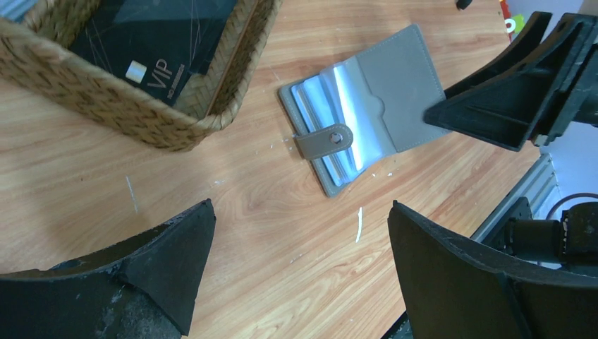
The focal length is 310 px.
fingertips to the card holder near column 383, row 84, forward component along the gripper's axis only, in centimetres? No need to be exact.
roughly 16 centimetres
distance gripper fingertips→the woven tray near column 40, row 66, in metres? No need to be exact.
roughly 0.13 metres
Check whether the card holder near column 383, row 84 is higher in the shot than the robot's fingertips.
yes
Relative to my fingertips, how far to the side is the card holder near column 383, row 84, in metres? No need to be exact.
0.07 metres to the right
